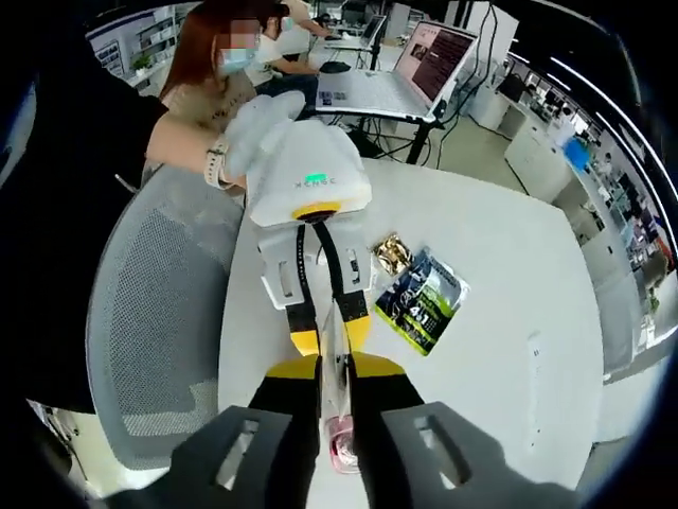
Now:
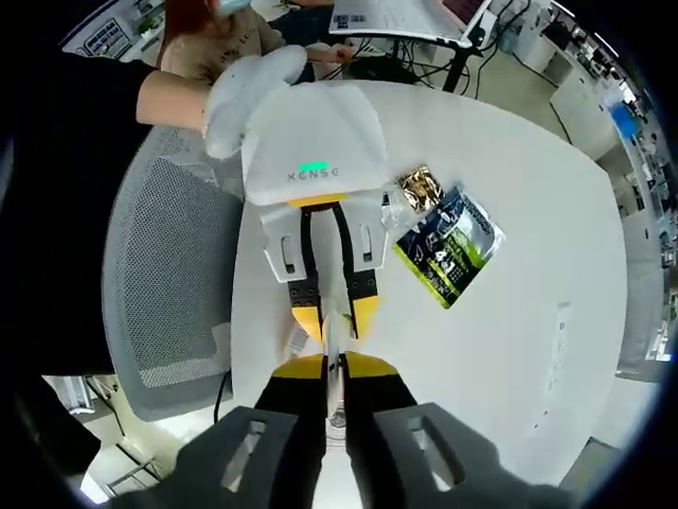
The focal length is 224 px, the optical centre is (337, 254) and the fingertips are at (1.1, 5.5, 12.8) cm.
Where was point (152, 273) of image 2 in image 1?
[140, 323]
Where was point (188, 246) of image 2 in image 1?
[176, 305]
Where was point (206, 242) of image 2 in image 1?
[193, 305]
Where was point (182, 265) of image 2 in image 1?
[170, 322]
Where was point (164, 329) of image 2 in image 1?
[149, 379]
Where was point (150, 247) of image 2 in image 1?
[140, 299]
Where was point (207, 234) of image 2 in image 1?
[194, 298]
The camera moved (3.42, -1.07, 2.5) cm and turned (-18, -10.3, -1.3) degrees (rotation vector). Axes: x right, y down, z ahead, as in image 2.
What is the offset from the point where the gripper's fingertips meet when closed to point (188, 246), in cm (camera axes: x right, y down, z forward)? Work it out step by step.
Match in image 1: (176, 305)
Lens distortion: too large to triangulate
Depth ≈ 25.7 cm
Right of the camera ≈ -20.4 cm
Down from the camera ≈ -1.1 cm
From the fingertips = (right, down, depth) − fingertips = (-20.4, -1.1, 25.7) − (1.1, 5.5, 12.8) = (-21.5, -6.6, 12.9) cm
Between the fingers? no
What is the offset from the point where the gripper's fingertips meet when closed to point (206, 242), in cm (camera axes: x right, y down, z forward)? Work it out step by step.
Match in image 1: (193, 305)
Lens distortion: too large to triangulate
Depth ≈ 28.3 cm
Right of the camera ≈ -18.9 cm
Down from the camera ≈ -1.7 cm
From the fingertips = (right, down, depth) − fingertips = (-18.9, -1.7, 28.3) − (1.1, 5.5, 12.8) = (-20.0, -7.2, 15.5) cm
Between the fingers? no
